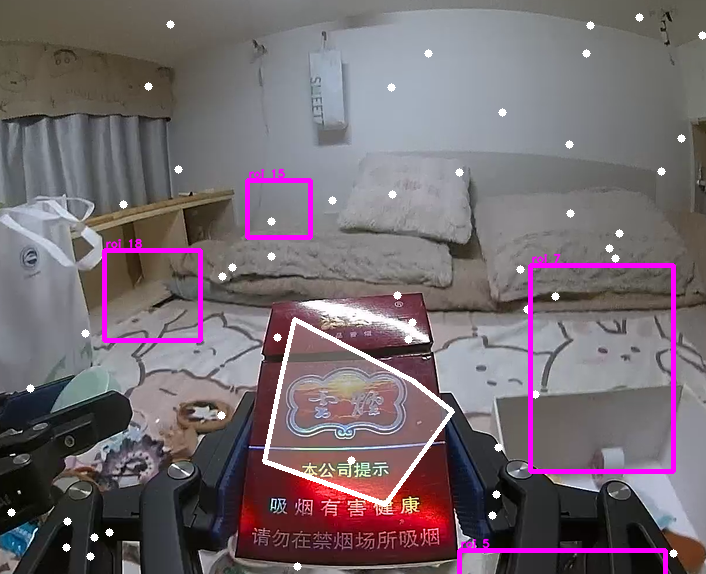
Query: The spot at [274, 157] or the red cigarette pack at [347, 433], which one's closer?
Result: The red cigarette pack at [347, 433].
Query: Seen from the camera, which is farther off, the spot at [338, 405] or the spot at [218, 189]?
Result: The spot at [218, 189].
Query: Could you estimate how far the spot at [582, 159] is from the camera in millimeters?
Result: About 1054mm.
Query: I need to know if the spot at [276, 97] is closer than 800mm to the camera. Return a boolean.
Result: False
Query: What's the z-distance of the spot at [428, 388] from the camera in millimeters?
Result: About 97mm.
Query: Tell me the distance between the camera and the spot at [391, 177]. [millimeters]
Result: About 1061mm.
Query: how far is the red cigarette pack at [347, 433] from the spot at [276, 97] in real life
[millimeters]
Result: About 1404mm.
